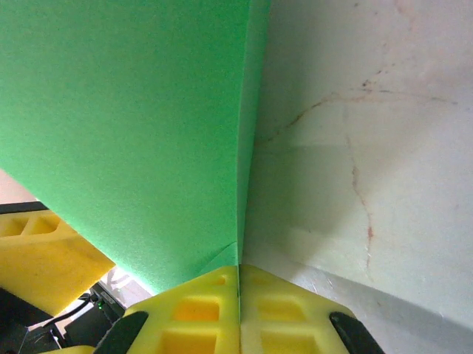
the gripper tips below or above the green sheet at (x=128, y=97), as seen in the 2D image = Below
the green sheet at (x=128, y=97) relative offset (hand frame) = Left: 3 centimetres, up: 6 centimetres, forward: 1 centimetre
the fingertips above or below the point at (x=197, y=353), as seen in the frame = Above
